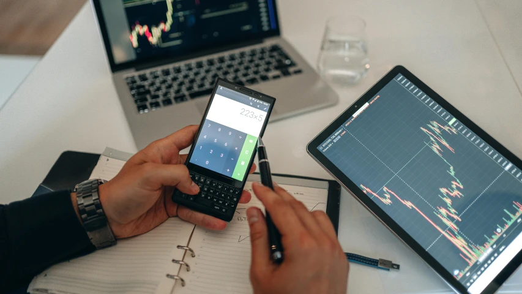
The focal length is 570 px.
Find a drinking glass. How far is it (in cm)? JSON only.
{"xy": [344, 51], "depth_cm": 82.7}
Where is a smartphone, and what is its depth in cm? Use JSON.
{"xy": [224, 148], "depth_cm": 65.4}
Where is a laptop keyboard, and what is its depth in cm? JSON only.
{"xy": [206, 76], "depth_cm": 80.6}
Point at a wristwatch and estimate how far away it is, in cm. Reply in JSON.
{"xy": [93, 214], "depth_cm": 61.2}
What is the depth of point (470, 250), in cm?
59.5
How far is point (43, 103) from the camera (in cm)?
78.0
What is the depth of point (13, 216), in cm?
59.5
